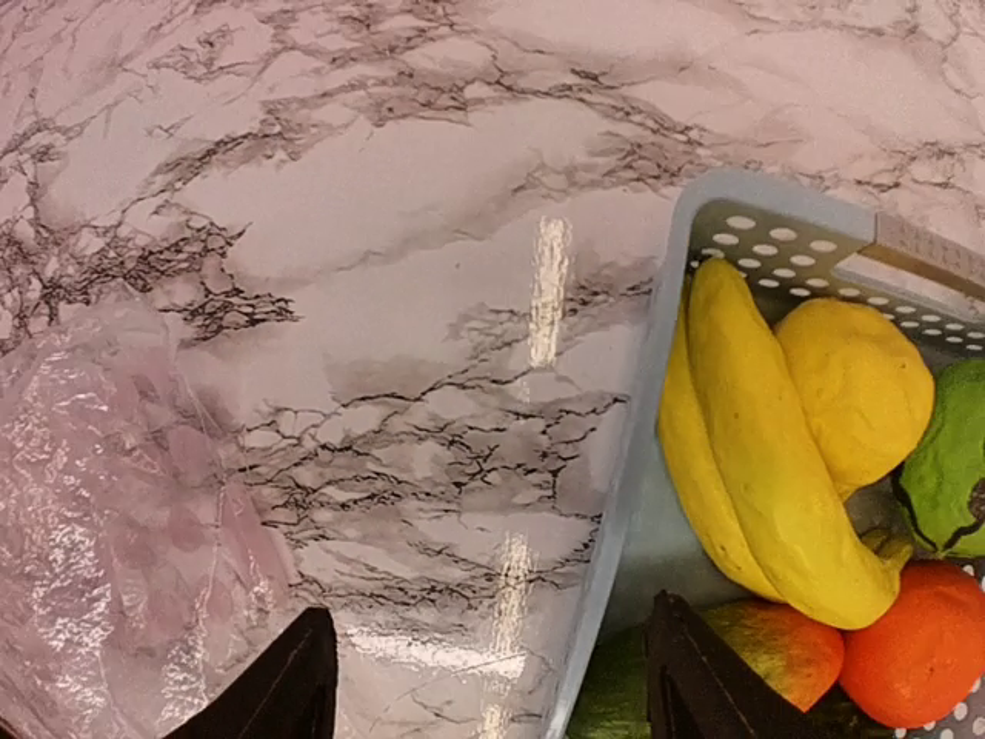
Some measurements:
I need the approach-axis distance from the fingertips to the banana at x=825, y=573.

3.2 cm.

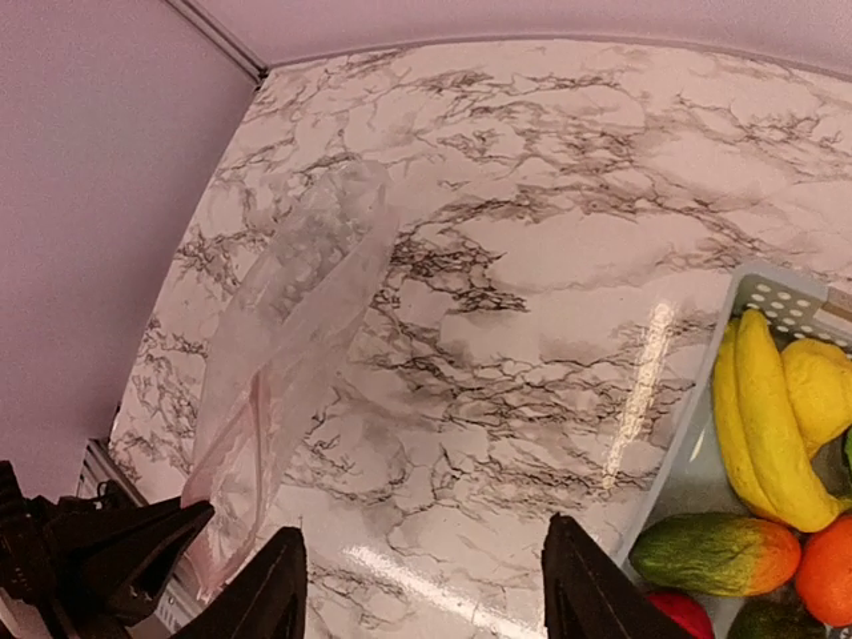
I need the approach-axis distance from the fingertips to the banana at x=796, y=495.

6.0 cm.

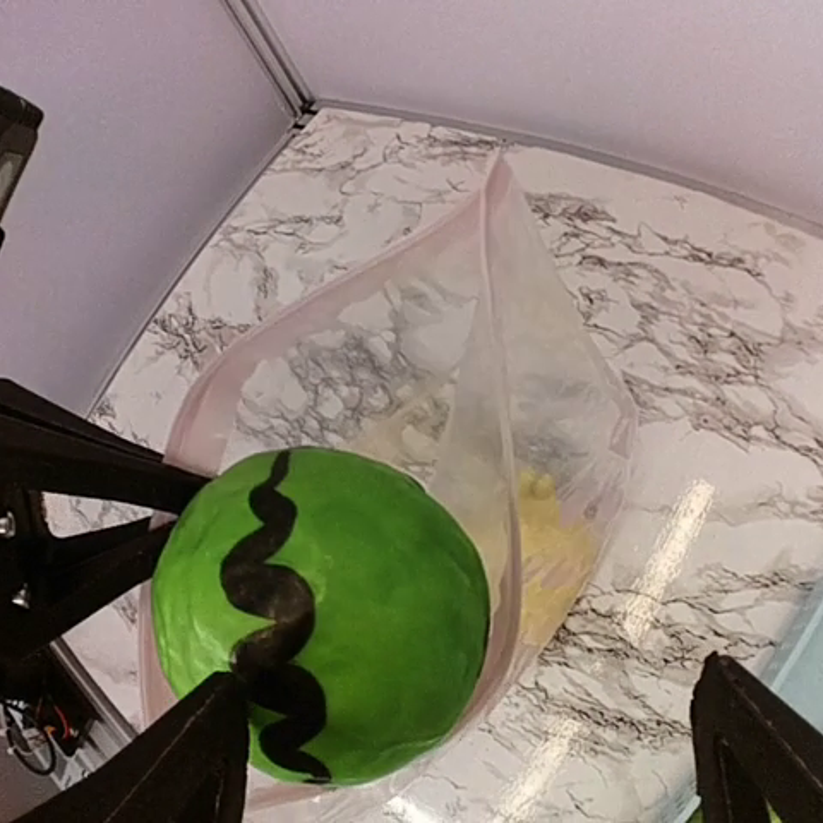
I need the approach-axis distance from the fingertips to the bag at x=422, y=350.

41.9 cm.

